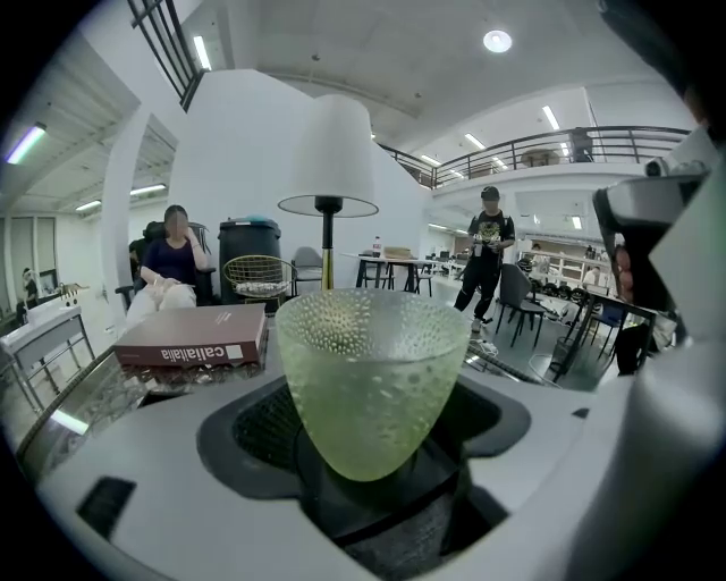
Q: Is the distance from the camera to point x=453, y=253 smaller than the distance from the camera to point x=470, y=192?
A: no
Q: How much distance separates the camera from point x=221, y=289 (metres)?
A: approx. 1.35 m
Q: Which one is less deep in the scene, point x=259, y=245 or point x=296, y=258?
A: point x=259, y=245
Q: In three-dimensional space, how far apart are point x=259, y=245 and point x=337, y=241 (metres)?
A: approx. 1.31 m
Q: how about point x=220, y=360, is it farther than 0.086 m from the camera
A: yes
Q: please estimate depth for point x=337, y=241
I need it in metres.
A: approx. 2.53 m
